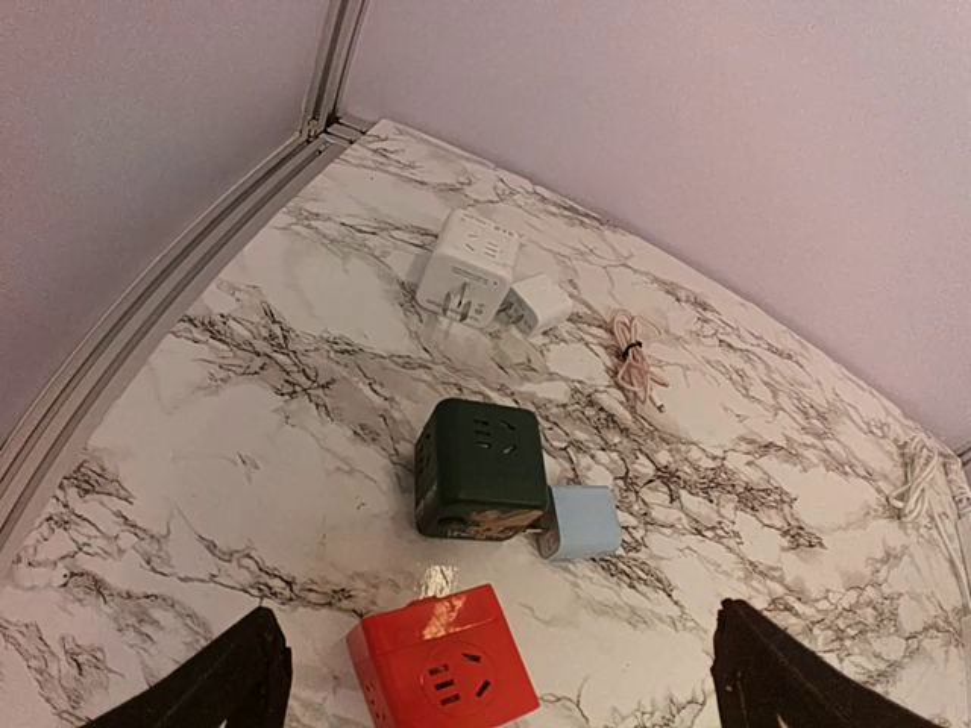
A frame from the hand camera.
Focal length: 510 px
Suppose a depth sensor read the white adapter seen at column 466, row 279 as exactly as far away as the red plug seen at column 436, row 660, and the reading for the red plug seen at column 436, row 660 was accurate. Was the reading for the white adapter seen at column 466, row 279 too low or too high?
Too low
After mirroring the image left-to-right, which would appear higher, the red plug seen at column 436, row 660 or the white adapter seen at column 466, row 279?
The white adapter
